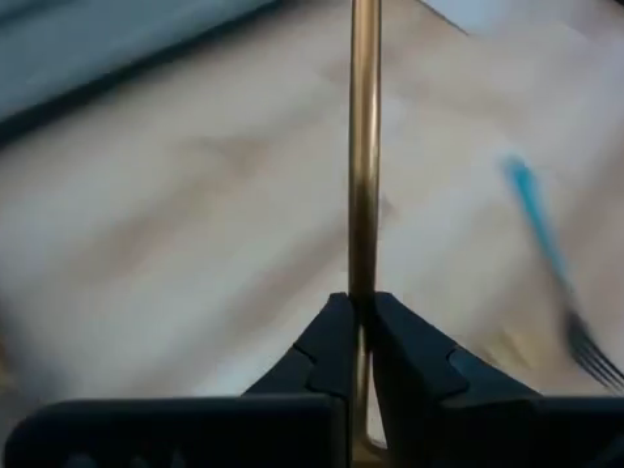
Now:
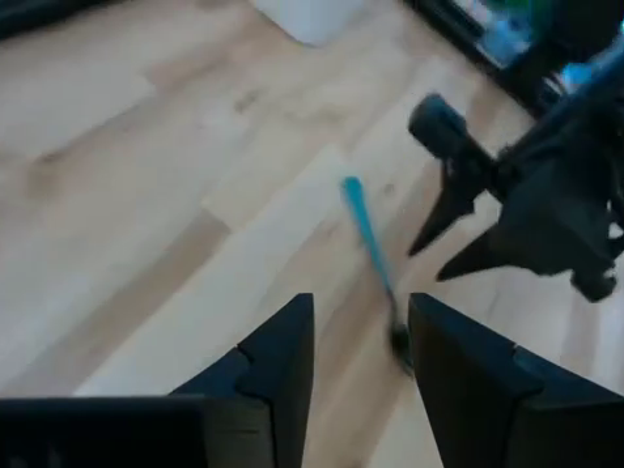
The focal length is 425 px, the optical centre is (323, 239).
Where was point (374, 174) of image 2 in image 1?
[546, 160]
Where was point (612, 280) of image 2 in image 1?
out of view
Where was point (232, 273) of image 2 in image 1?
[397, 249]
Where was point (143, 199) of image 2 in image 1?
[321, 178]
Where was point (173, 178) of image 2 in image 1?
[347, 161]
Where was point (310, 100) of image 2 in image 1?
[478, 88]
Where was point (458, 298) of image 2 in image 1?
out of view
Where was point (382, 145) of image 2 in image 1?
[557, 133]
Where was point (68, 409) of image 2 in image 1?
on the gripper
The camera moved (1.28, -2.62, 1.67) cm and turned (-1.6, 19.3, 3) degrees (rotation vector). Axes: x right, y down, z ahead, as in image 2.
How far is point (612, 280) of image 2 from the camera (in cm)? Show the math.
Match in image 1: out of view, so can't triangulate
Depth by eye ≈ 28.3 cm
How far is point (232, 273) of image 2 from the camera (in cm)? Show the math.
Match in image 1: (397, 249)
Lens distortion: small
Without the rotation = (397, 249) rotated by (1.6, -19.3, -3) degrees = (253, 237)
Parallax in y = 237 - 273 = -36 px
Pixels from centre = 237 - 239 = -2 px
Depth = (focal length * move down - pixels from centre * move ahead) / parallax = (425 * (-2.62) - (-2) * 1.67) / (-36) = (-1113.5 - (-3.34)) / (-36) = -1110.16 / (-36) = 30.8 cm
